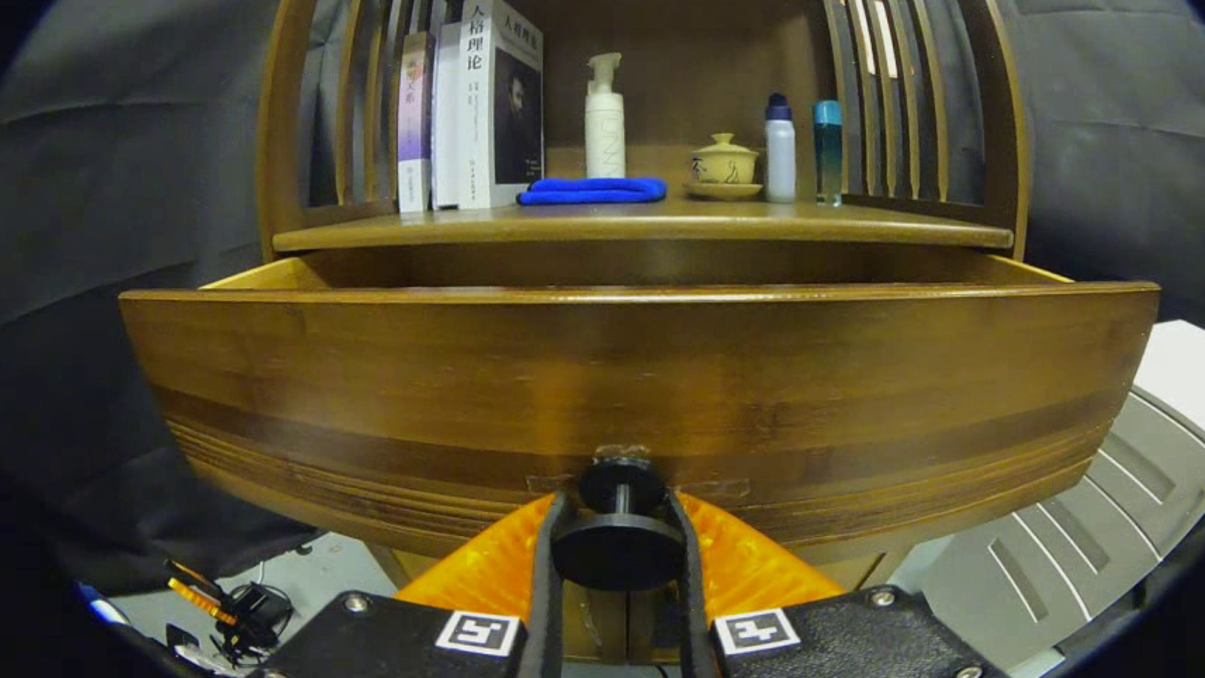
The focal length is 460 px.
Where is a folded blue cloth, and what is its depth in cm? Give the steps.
Position in the image: (592, 192)
Edges: (523, 192), (665, 190)
Size in pixels = √((665 − 523)² + (192 − 190)²) = 142 px
Physical size ≈ 14.0 cm
Depth = focal length × physical size ÷ size in pixels = 460 × 14.0 ÷ 142 = 45.4 cm
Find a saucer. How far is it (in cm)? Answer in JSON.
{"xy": [724, 192], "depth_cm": 45.2}
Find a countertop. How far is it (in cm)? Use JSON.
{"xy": [913, 228], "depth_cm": 23.8}
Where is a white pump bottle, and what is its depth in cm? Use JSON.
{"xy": [602, 118], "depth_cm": 45.7}
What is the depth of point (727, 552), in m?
0.095
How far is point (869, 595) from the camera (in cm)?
5.9
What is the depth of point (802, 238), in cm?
24.3
